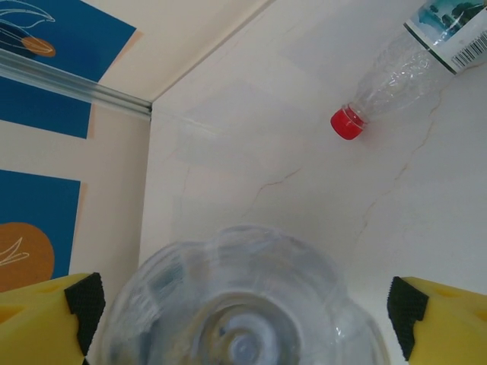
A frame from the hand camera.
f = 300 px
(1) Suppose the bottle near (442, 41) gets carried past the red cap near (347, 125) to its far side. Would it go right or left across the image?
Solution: left
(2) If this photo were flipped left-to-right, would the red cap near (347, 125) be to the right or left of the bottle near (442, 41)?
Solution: right
